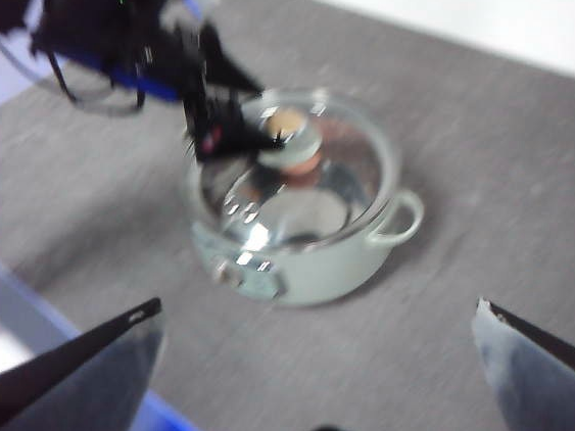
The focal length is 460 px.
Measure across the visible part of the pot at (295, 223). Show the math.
Actual size ≈ 24.7 cm
Edge pixels: (216, 280), (374, 123)
Size in pixels = √((374 - 216)² + (280 - 123)²) = 223 px
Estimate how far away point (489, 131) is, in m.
0.698
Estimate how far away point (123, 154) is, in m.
0.707
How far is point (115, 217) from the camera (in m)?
0.637
